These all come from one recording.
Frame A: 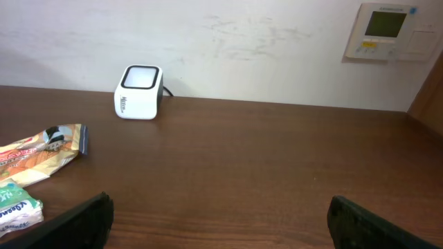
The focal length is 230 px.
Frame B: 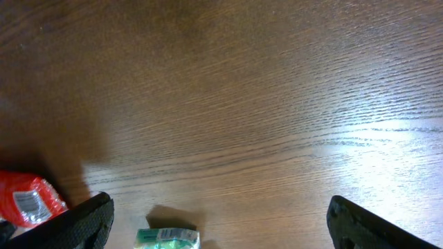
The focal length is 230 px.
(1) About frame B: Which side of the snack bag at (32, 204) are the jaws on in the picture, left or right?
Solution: Right.
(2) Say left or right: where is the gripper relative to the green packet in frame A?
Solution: Right.
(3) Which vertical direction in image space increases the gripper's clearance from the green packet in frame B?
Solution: Up.
